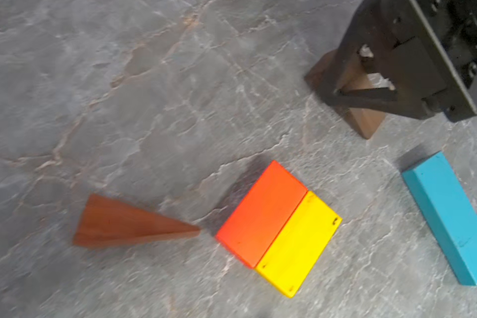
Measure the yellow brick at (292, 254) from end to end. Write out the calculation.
Real size: about 5.8 cm
Opposite edges: (272, 284), (327, 205)
Size in the image = sqrt((327 - 272)^2 + (284 - 205)^2) = 96 px
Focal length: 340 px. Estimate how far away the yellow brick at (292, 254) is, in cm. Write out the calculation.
Depth = focal length * real size / size in the image = 340 * 5.8 / 96 = 20.5 cm
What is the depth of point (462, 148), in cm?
26.9
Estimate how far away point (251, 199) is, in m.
0.205
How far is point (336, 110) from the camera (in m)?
0.248
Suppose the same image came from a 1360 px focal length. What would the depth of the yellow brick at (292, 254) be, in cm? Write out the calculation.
Depth = focal length * real size / size in the image = 1360 * 5.8 / 96 = 82.2 cm
